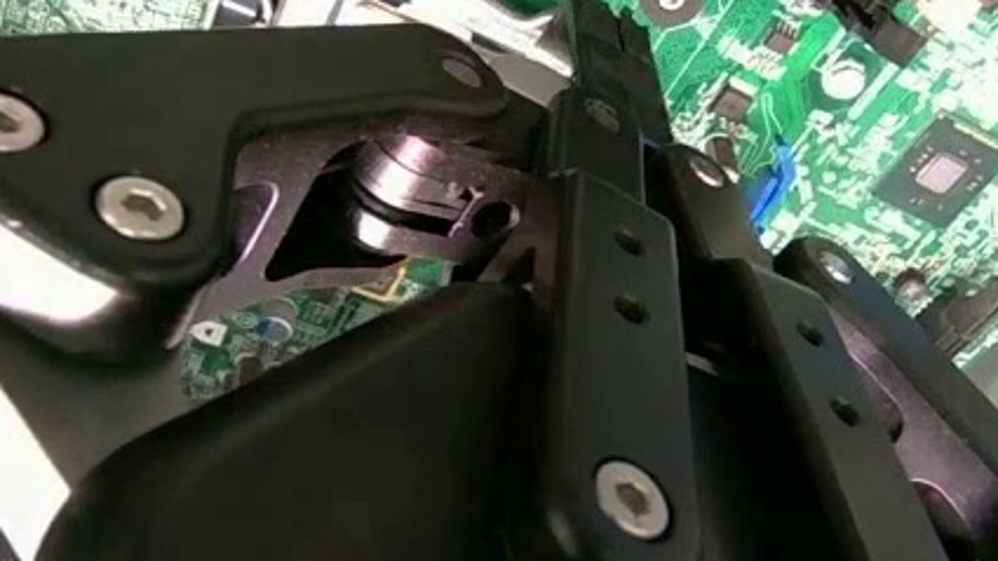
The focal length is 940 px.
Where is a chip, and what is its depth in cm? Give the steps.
Location: (949, 167)
Edges: (907, 211), (979, 134)
Apparent size = √((979 - 907)² + (211 - 134)²) = 105 px
Physical size ≈ 2.1 cm
Depth = focal length × physical size / apparent size = 940 × 2.1 / 105 = 18.8 cm
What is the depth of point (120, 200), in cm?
7.4
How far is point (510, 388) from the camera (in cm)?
8.4
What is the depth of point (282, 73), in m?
0.100
